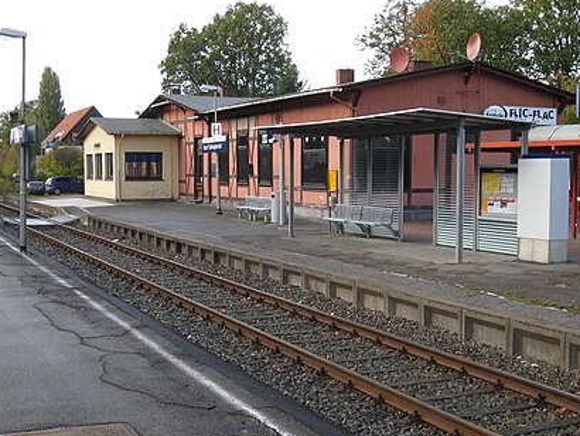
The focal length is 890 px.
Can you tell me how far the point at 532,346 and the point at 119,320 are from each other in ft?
18.9

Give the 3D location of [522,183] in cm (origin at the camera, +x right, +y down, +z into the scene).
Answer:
(439, -65, 1679)

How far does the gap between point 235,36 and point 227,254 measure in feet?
209

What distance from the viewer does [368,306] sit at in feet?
45.2

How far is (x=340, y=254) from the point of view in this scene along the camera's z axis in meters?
18.5

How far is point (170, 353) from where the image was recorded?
10320 mm

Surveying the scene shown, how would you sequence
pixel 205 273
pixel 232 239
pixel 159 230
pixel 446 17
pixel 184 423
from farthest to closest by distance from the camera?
pixel 446 17 > pixel 159 230 > pixel 232 239 > pixel 205 273 > pixel 184 423

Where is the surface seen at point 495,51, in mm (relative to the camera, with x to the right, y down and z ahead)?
(12676, -10224, 55139)

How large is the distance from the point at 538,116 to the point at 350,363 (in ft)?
71.2

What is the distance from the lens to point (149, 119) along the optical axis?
48721 millimetres

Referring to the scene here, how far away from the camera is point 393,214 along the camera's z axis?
21.5m

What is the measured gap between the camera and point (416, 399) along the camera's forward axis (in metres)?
7.79

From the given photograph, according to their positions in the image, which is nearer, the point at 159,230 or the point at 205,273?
the point at 205,273

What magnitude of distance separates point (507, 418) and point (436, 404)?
683 mm

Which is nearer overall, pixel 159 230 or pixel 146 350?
pixel 146 350

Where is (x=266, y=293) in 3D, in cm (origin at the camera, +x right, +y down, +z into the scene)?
(-38, 122, 1428)

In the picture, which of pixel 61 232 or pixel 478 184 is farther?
pixel 61 232

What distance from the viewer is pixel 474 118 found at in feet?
56.4

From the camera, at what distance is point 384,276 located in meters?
14.9

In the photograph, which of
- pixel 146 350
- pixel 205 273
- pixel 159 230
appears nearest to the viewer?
pixel 146 350

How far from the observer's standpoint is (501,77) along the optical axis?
96.2 feet

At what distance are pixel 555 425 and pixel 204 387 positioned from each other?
10.9 ft

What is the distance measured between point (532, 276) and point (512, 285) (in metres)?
1.09
